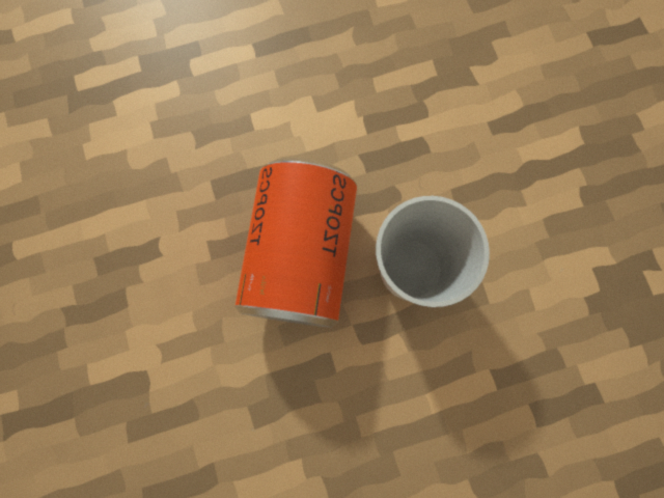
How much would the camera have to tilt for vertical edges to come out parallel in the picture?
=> 79°.
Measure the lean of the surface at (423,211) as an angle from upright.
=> 8°.
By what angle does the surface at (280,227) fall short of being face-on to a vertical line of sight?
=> 15°.
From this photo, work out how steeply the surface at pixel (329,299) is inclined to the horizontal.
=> 53°.
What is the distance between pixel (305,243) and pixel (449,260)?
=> 12 centimeters.
